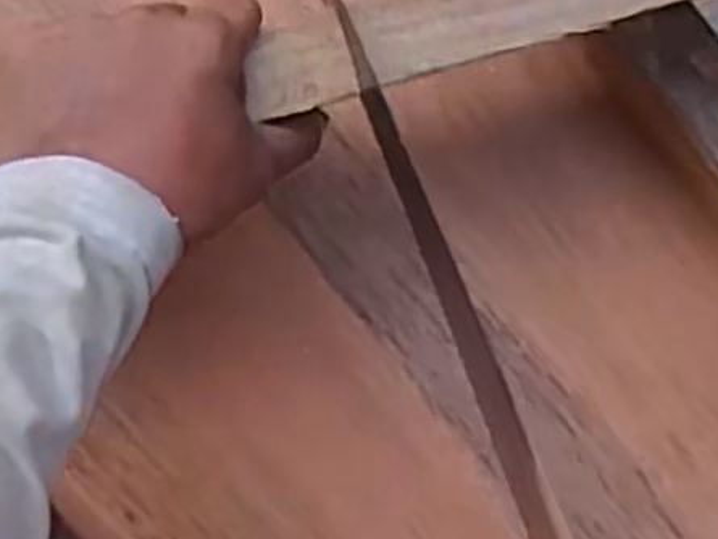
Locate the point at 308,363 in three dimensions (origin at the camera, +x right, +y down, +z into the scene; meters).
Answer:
(-0.026, 0.045, 0.545)

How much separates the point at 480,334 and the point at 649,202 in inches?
4.12

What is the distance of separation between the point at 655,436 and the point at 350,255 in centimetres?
17.8

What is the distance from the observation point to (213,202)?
0.382 m

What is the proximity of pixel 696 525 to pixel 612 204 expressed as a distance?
0.543 feet

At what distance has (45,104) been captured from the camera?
14.61 inches

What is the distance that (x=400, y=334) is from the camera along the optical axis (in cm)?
54.3

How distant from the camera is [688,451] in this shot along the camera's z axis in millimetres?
576

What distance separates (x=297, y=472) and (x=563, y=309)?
154 mm

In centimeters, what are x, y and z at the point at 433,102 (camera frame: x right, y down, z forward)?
(3.4, -8.0, 52.2)

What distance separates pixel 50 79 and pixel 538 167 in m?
0.260

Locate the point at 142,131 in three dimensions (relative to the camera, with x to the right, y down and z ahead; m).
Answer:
(-0.075, -0.048, 0.366)

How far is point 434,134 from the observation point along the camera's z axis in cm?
52.8

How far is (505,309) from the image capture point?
55.4cm

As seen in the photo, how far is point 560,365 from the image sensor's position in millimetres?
562

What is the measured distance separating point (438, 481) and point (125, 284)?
0.816ft

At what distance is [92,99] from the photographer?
370 mm

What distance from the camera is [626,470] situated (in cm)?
57.1
